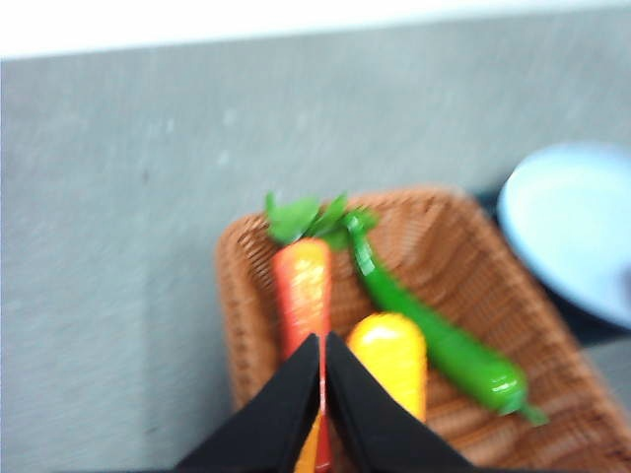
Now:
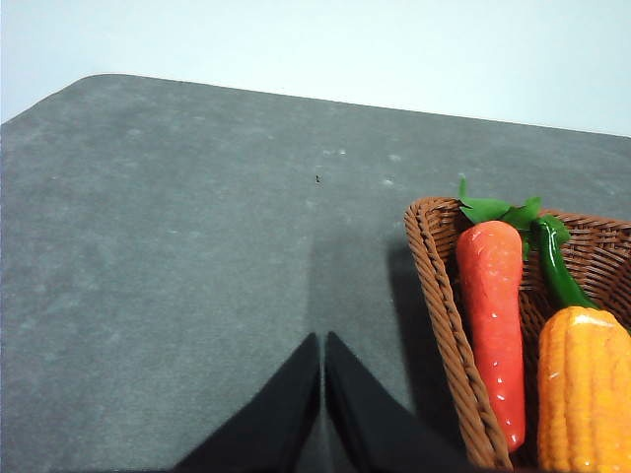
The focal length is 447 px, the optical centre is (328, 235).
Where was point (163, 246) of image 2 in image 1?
out of view
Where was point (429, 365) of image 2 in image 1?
hidden
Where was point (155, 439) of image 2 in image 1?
out of view
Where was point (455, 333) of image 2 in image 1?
hidden
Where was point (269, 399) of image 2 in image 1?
on the gripper
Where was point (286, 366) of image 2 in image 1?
on the gripper
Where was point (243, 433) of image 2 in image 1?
on the gripper
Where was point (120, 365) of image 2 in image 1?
out of view
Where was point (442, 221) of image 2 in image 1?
[258, 239]
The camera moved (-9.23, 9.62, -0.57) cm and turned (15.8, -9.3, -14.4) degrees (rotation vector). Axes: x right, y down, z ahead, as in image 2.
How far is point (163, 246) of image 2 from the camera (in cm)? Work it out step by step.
In image 1: out of view, so can't triangulate
Depth ≈ 34.6 cm
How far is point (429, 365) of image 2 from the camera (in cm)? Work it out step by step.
In image 1: hidden, so can't triangulate
Depth ≈ 28.0 cm
